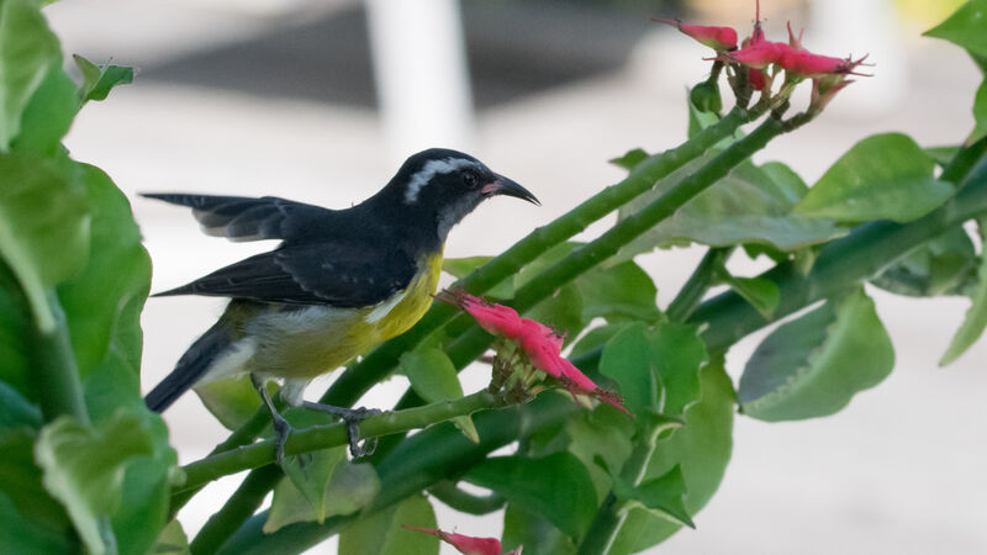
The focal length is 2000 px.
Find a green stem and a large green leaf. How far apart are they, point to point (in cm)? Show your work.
Green stem: at (331, 437), depth: about 46.0 cm
Large green leaf: at (733, 211), depth: about 54.8 cm
Difference across the image: about 11.7 cm
Depth difference = 54.8 - 46.0 = 8.8 cm
Distance = sqrt(difference across the image^2 + depth difference^2) = sqrt(11.7^2 + 8.8^2) = 14.6 cm
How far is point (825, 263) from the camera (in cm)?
56.2
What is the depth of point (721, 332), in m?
0.560
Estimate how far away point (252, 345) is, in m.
0.721
